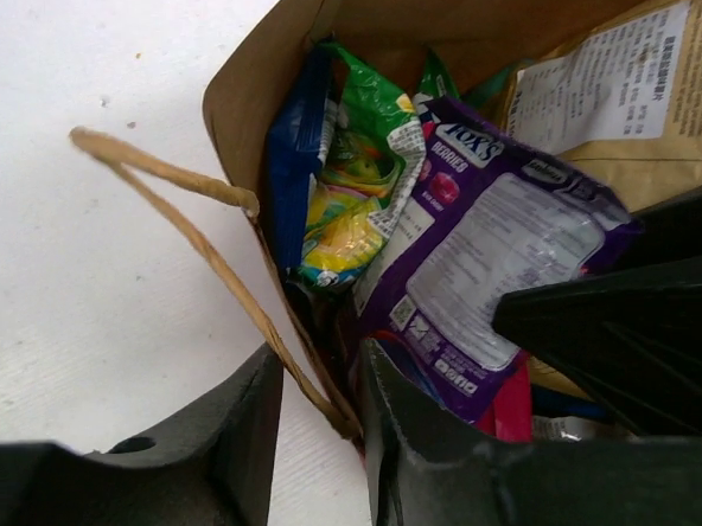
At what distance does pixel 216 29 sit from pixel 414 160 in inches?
11.37

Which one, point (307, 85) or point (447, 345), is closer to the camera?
point (447, 345)

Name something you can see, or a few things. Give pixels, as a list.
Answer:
- twine handle [185,229]

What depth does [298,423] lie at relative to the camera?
14.58 inches

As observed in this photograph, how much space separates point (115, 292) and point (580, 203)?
1.051 ft

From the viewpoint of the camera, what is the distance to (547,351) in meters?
0.148

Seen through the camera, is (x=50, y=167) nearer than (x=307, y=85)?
No

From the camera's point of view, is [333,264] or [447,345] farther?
[333,264]

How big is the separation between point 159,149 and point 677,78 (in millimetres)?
344

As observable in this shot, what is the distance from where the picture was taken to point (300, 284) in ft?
0.719

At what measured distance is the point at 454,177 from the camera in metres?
0.201

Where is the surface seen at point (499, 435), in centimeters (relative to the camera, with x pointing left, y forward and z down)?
(-6.0, 18.6, 7.0)

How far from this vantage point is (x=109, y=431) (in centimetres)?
32.9

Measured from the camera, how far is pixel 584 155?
20.4cm

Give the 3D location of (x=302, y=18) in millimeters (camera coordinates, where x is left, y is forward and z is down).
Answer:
(19, 180, -96)

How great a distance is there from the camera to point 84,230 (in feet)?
1.137

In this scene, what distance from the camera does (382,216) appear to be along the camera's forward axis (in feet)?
0.730

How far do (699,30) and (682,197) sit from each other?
0.262 feet
